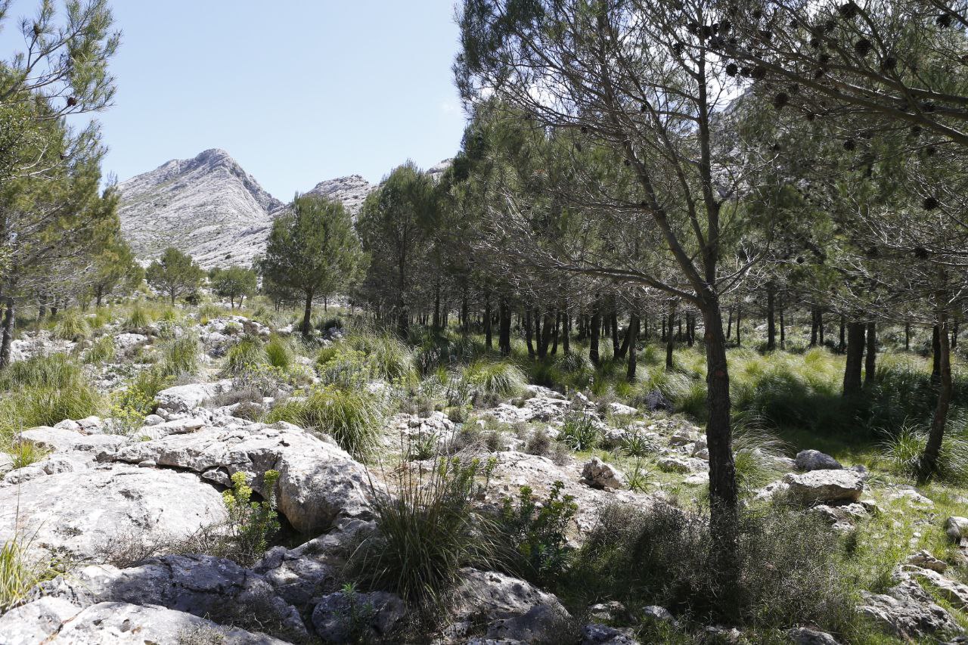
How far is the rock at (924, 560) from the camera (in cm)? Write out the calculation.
Opposite edges: (907, 556), (946, 568)
True span: about 36.3 cm
Span in the image = sqrt((946 - 907)^2 + (568 - 556)^2) = 41 px
Focal length: about 510 px
Depth = focal length * true span / span in the image = 510 * 36.3 / 41 = 451.5 cm
